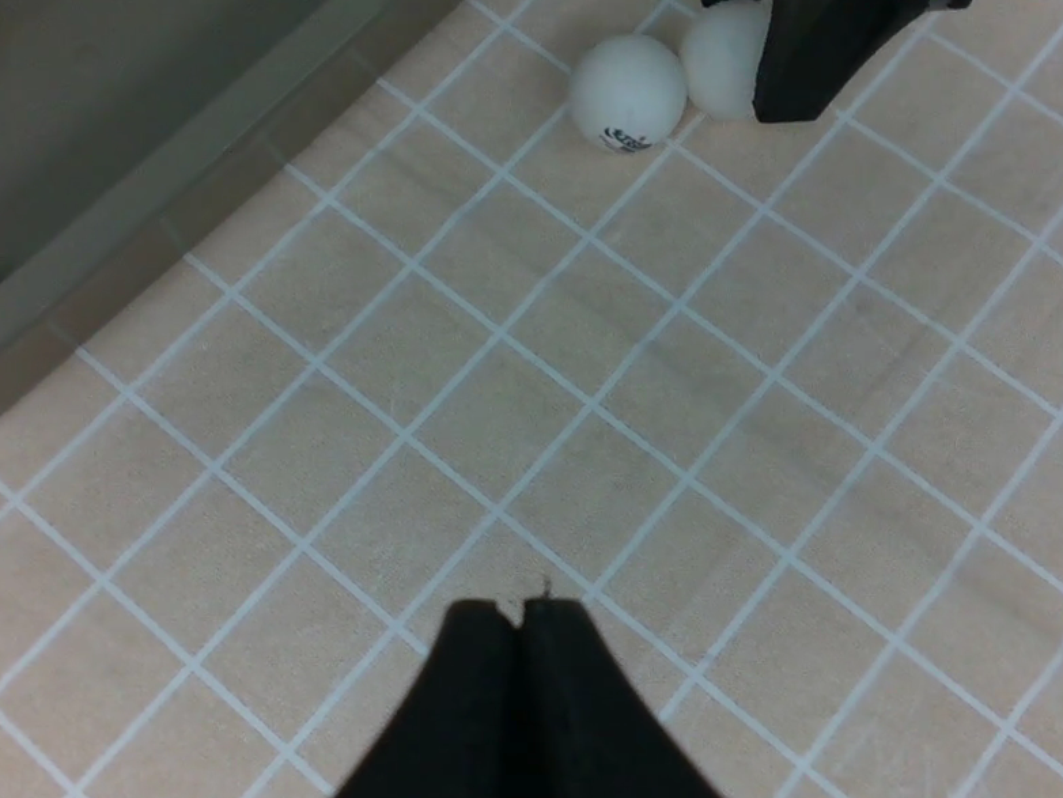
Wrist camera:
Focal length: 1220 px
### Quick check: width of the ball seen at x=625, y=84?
It measures about 1.5 inches.

